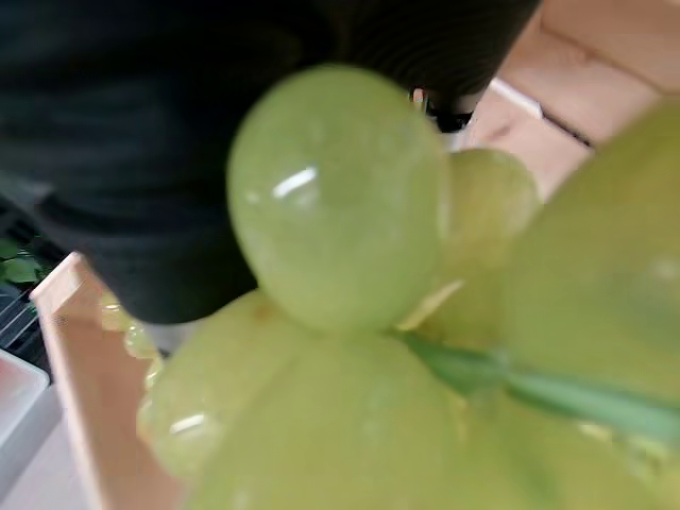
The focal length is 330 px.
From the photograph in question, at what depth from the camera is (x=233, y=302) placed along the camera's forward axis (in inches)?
2.71

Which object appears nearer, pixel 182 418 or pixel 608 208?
pixel 182 418

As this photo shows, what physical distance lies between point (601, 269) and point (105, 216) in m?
0.109

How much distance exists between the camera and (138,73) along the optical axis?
0.042 metres

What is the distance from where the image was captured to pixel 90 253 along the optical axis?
61 mm

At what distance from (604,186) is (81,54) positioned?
0.147 meters

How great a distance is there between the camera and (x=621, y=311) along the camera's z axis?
0.078m

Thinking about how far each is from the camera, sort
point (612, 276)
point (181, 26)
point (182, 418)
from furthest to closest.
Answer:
point (612, 276) > point (182, 418) > point (181, 26)

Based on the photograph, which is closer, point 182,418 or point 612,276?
point 182,418

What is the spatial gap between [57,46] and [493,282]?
0.273 feet

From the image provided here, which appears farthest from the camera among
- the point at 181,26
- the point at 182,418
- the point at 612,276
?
the point at 612,276

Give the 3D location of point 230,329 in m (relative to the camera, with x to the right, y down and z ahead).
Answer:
(-0.018, 0.011, 0.064)

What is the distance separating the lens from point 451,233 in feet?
0.234

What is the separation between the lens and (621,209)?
9.9 centimetres

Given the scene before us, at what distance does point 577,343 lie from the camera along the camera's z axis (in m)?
0.072

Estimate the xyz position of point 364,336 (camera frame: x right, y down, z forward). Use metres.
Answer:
(0.008, 0.012, 0.063)

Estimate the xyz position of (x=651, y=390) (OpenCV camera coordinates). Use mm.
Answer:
(64, 23, 65)

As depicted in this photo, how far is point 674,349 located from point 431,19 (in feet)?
0.279

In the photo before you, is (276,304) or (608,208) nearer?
(276,304)

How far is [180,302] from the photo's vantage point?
0.226 feet

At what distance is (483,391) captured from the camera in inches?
2.61

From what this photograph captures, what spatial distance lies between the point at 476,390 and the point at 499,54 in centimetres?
7.5

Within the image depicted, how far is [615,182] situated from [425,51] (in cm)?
9.6
